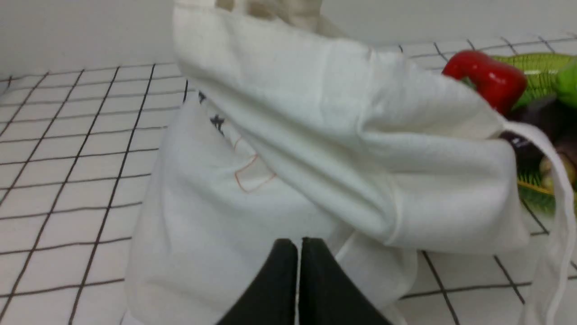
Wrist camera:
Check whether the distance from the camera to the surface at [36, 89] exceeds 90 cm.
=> no
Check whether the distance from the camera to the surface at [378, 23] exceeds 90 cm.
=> no
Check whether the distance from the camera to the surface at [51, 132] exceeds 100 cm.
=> no
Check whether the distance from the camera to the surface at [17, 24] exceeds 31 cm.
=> yes
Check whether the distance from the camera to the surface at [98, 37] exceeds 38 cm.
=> yes
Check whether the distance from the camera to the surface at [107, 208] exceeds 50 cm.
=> no
